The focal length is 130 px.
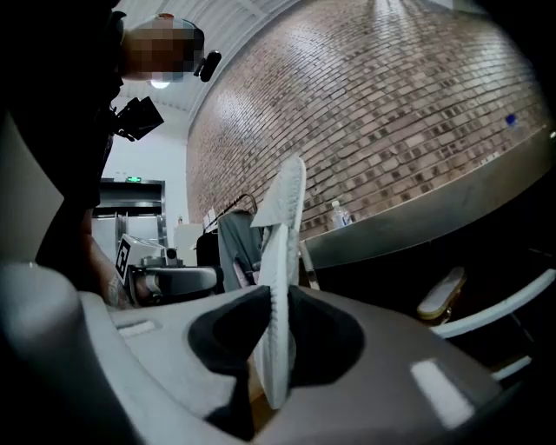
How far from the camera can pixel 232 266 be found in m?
0.62

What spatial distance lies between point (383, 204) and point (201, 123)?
11.874 feet

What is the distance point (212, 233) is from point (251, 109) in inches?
53.45

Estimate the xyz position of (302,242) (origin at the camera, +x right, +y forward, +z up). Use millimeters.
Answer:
(60, 329, -50)

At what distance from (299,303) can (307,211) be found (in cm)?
76.6

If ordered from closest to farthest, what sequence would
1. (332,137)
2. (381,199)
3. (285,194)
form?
(285,194) < (381,199) < (332,137)

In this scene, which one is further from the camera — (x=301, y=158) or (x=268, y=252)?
(x=301, y=158)

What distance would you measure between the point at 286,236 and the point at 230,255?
60.7 centimetres

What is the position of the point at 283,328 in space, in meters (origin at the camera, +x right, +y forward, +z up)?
(0.003, 0.088, -0.085)

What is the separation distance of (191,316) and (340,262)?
28.3 centimetres

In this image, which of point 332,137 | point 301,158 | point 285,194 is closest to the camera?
point 285,194

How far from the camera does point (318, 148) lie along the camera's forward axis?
29.61 inches

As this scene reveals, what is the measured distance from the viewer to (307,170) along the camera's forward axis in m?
0.81

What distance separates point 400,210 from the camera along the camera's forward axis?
0.601ft

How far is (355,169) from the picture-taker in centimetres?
62.6

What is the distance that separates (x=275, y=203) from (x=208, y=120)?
3118mm

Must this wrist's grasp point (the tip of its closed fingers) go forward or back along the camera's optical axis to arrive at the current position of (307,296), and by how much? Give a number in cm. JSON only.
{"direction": "back", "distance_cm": 2.5}

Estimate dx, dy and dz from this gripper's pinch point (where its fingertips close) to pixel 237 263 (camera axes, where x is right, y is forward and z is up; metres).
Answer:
(-0.215, 0.555, -0.167)

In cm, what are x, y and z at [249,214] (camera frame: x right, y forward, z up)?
(-22.0, 95.4, 6.1)

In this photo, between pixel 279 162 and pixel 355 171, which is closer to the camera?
pixel 355 171

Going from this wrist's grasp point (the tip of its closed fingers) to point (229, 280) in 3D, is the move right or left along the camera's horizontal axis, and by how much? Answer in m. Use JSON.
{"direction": "left", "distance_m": 0.241}

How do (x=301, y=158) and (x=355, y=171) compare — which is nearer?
(x=355, y=171)

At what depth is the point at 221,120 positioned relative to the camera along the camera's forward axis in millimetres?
1623

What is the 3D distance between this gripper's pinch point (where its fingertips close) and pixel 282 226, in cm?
5.3

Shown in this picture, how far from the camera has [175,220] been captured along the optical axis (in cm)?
244.6

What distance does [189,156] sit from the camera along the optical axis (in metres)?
2.70

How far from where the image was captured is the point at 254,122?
1.13 meters
